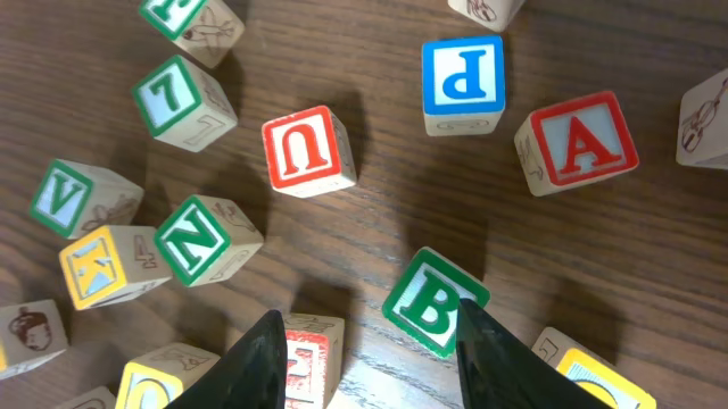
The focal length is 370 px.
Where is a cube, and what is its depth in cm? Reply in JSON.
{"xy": [421, 306], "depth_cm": 13.4}
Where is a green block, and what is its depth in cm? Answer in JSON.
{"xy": [193, 239], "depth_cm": 15.7}
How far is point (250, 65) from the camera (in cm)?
19.4
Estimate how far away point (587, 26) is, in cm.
16.0
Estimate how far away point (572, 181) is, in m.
0.128
